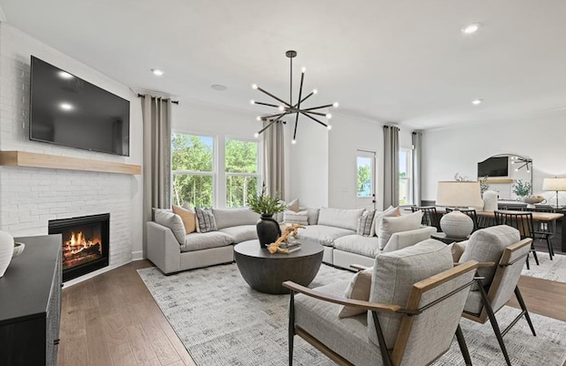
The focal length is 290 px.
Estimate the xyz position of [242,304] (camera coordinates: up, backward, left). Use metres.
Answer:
(-1.23, -2.93, 0.41)

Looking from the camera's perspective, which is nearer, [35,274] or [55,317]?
[35,274]

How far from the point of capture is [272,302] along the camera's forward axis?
2963 mm

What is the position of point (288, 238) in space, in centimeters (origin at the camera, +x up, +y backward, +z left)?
(-65, -344, -6)

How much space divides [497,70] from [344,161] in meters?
3.03

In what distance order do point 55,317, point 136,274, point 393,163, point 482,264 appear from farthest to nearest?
point 393,163, point 136,274, point 482,264, point 55,317

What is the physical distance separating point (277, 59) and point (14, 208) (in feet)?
10.6

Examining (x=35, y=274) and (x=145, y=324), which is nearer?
(x=35, y=274)

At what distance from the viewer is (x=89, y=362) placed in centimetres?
200

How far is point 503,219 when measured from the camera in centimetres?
499

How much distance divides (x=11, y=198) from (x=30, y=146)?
0.59 metres

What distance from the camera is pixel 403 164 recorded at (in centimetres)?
812

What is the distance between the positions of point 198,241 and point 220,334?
194 centimetres

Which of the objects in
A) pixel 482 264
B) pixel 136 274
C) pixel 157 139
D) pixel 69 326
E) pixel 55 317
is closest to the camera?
pixel 55 317

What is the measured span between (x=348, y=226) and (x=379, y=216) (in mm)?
702

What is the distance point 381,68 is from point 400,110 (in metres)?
2.52

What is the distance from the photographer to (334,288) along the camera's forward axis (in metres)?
2.08

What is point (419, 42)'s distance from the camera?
310cm

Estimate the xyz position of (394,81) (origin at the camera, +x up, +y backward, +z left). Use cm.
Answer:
(152, -433, -166)

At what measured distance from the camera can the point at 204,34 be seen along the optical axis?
115 inches

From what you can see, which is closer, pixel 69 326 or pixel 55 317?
pixel 55 317

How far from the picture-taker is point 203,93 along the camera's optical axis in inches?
193

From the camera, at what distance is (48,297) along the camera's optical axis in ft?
3.32
